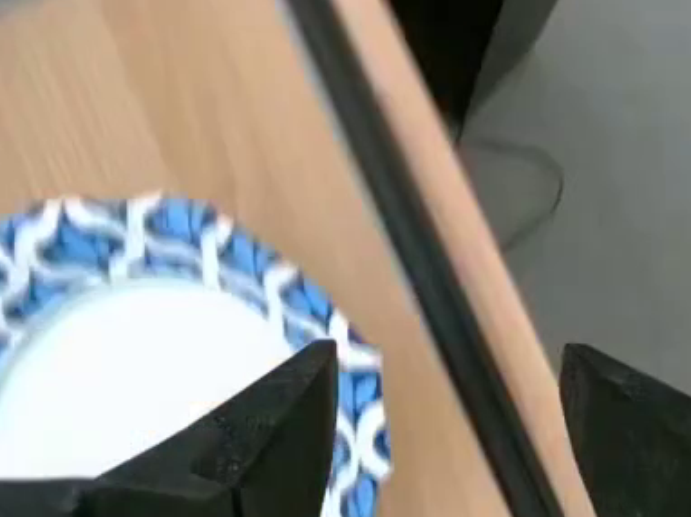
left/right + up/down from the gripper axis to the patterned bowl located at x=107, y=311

In the gripper's frame, pointing the fingers straight at the patterned bowl located at x=107, y=311 calls for a shift of 101 millimetres to the left and 22 millimetres down.

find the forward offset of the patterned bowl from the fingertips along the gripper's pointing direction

Counting only the direction the gripper points, the patterned bowl is ahead of the jaw tips by 71 millimetres.

